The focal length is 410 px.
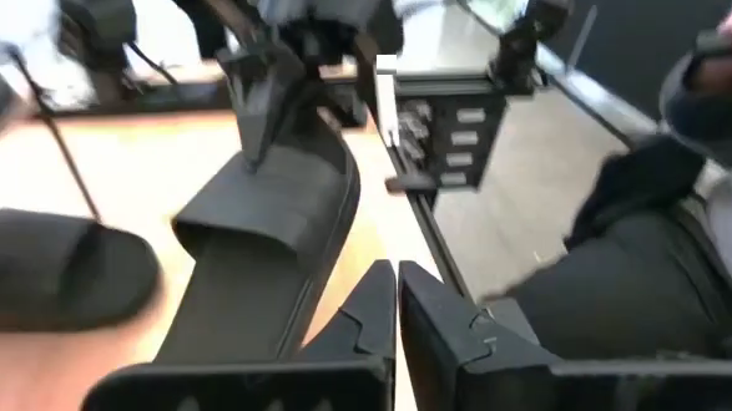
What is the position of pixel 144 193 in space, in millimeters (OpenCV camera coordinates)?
(-245, -13, 439)

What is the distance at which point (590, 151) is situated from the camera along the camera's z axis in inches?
82.27

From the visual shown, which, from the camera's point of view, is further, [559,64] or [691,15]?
[559,64]

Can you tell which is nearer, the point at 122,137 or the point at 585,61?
the point at 122,137

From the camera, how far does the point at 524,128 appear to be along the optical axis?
2.23 meters

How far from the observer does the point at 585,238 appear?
2.506 feet

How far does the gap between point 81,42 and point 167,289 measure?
365 millimetres

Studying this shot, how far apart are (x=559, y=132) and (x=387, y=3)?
2.22 metres

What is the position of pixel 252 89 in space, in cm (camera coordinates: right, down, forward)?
(-7.8, -8.0, 27.6)

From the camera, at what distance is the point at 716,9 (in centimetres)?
199.9

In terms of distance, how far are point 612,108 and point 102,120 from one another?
107.95 inches

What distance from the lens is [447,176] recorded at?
72.0 cm

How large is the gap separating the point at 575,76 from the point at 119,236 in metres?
3.14

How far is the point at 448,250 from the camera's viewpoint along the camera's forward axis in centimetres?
40.3

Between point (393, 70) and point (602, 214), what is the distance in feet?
1.61

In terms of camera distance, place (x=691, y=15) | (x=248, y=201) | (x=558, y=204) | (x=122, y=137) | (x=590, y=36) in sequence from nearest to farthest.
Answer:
1. (x=248, y=201)
2. (x=122, y=137)
3. (x=558, y=204)
4. (x=691, y=15)
5. (x=590, y=36)

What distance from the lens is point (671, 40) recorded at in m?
2.21

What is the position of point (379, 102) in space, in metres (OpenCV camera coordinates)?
(0.019, -0.141, 0.553)

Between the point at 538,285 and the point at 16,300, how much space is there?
0.65 m

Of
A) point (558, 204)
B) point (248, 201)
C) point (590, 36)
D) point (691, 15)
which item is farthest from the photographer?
point (590, 36)

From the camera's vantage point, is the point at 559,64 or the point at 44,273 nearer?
the point at 44,273

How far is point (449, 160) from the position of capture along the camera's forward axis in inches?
27.60

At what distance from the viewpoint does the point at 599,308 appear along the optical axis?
60.0cm
